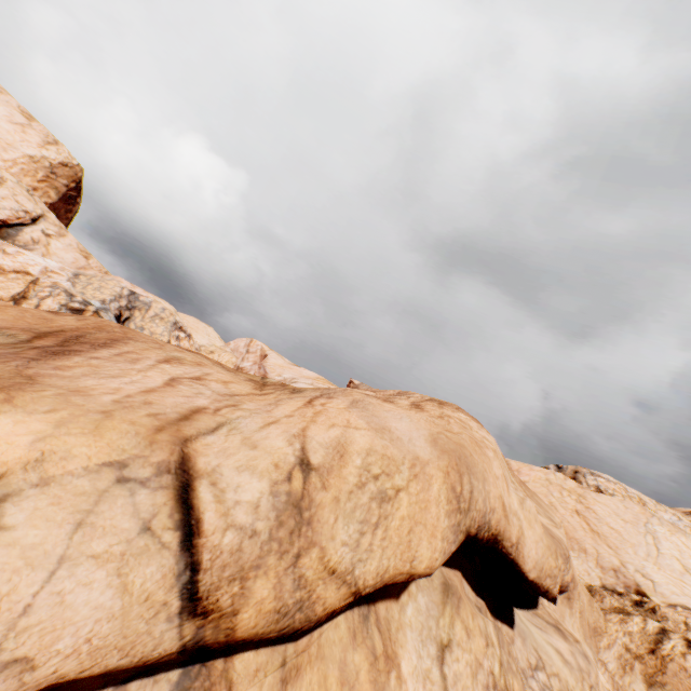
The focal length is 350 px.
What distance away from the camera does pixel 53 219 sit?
33250mm

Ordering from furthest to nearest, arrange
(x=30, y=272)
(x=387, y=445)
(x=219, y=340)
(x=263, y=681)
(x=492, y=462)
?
(x=219, y=340) → (x=30, y=272) → (x=492, y=462) → (x=387, y=445) → (x=263, y=681)

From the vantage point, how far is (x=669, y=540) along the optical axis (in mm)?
23281

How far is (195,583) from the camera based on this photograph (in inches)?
129

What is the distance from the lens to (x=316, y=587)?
3.83 metres

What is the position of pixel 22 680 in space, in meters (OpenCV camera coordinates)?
(-2.36, 2.45, 2.52)

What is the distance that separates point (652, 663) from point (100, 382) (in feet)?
57.4

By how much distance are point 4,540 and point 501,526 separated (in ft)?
22.5

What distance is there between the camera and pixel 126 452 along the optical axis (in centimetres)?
360

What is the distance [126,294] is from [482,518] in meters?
37.4

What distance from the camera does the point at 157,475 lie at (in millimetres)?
3670

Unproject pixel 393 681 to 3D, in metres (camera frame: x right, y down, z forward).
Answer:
(0.56, 3.94, 4.04)

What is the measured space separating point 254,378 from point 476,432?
567cm

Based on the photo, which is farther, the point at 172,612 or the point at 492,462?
the point at 492,462

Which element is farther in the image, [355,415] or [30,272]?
[30,272]

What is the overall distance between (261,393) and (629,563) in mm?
27128

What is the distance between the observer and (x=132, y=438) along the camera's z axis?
372 centimetres

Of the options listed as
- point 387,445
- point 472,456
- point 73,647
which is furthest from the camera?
point 472,456

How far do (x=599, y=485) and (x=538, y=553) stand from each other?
85.0 metres

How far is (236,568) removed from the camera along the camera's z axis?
3.51m

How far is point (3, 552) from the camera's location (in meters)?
2.60

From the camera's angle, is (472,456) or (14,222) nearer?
(472,456)

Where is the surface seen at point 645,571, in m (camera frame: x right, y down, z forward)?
(18.13, 13.69, 20.91)
